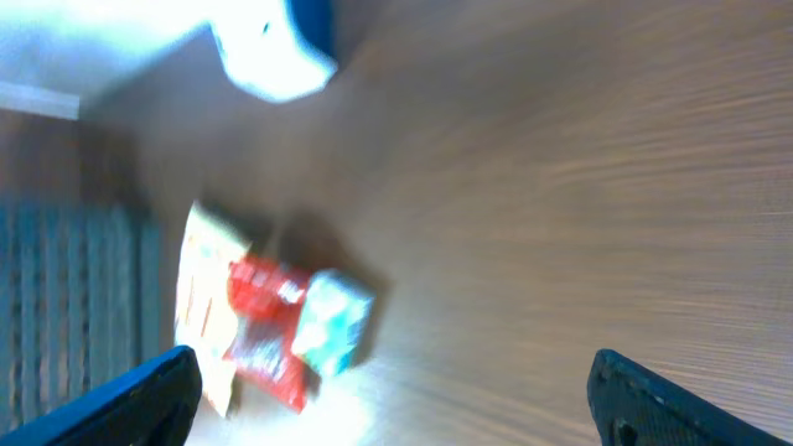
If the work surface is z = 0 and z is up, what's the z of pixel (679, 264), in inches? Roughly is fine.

0 inches.

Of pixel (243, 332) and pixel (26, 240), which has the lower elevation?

Pixel (243, 332).

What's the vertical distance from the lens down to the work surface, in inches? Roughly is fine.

10 inches.

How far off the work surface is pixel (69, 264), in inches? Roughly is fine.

5 inches.

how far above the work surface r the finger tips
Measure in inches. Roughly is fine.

7 inches.

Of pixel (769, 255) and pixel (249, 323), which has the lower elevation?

Pixel (769, 255).

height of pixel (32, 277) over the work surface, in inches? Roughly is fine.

6 inches.

